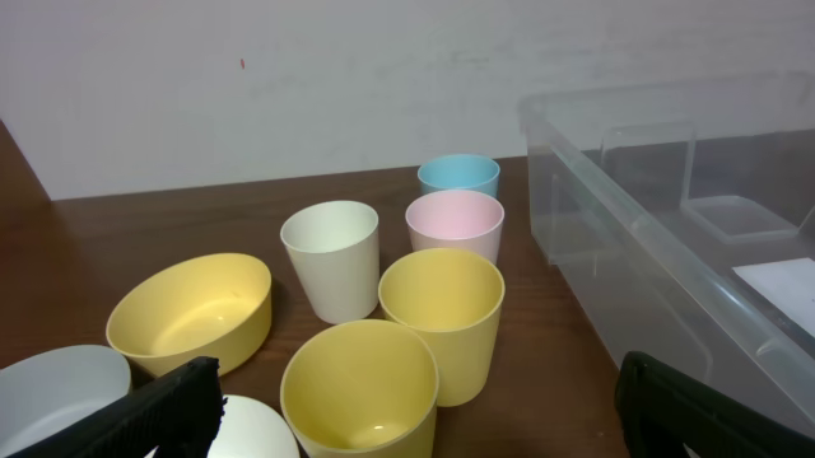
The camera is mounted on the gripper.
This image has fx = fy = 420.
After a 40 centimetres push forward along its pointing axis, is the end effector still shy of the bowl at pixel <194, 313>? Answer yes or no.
No.
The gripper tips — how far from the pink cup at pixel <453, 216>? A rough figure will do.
Approximately 27 centimetres.
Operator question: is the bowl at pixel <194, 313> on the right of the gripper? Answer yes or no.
No.
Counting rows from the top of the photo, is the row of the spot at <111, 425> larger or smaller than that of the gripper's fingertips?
Larger.
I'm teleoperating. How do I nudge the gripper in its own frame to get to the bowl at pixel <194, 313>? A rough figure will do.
19 centimetres left, 16 centimetres down, 23 centimetres forward.
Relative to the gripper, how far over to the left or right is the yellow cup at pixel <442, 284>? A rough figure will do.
2 centimetres right.
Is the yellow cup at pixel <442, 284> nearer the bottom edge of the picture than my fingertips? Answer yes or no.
No.
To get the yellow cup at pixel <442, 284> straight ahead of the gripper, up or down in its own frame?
Down.
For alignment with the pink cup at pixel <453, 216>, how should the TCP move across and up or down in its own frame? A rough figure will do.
4 centimetres right, 7 centimetres down.
